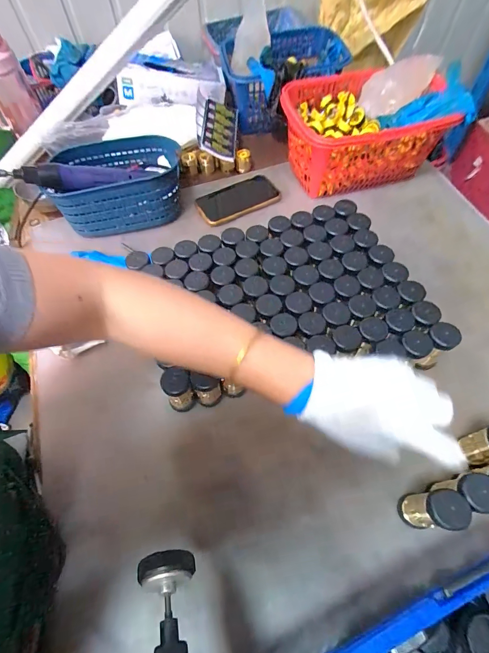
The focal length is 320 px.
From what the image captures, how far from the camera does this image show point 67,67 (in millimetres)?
685

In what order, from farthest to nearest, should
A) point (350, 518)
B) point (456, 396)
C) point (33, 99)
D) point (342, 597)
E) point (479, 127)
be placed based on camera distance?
point (479, 127)
point (33, 99)
point (456, 396)
point (350, 518)
point (342, 597)

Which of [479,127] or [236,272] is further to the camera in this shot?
[479,127]

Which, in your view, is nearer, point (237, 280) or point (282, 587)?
point (282, 587)

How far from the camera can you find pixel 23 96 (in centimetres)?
64.6

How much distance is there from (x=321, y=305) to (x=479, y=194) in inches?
45.39

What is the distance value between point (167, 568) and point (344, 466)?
0.23 m

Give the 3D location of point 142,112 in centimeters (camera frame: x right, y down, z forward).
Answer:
(-20.1, -40.8, 66.3)

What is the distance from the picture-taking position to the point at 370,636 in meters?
0.21

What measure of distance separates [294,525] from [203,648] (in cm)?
14.6

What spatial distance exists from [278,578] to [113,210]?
577 millimetres

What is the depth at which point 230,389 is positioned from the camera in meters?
0.40

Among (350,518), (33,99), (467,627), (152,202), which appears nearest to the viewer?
(467,627)

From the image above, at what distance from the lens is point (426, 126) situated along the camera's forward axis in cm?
54.3

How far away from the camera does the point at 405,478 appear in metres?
0.35

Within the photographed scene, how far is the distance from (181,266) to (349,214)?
0.26 m

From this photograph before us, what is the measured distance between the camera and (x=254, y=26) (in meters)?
0.73

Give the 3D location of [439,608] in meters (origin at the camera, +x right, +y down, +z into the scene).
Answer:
(0.148, 0.215, 0.222)

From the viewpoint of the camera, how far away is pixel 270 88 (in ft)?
2.15

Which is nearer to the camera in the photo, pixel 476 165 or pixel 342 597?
pixel 342 597

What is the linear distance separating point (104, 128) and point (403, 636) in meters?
0.78

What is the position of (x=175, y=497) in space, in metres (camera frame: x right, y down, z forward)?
(-0.085, 0.209, 0.356)

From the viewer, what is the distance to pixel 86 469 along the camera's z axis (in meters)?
0.36
